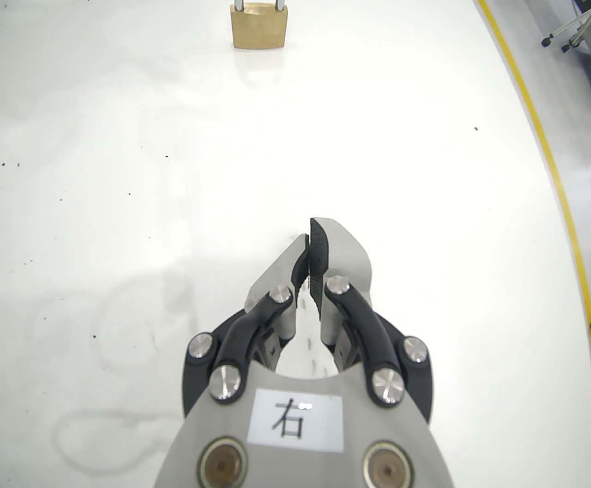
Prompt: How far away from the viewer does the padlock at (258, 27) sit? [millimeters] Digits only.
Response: 171

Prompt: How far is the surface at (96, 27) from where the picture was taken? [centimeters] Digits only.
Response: 17.0

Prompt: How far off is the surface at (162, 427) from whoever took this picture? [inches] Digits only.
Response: 5.5

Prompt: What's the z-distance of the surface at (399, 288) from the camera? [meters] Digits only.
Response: 0.181

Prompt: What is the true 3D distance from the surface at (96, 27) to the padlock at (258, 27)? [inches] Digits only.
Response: 5.8

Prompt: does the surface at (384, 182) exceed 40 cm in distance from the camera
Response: no

